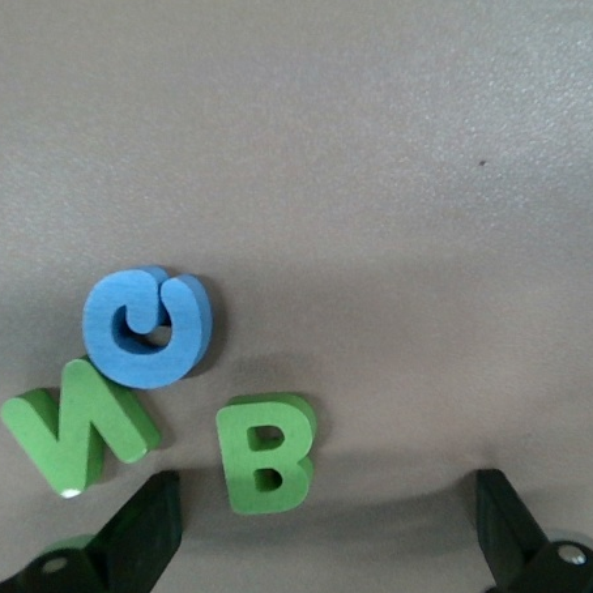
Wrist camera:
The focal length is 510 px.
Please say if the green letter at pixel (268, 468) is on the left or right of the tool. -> left
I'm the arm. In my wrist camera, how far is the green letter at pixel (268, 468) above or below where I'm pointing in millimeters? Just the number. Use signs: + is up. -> 14
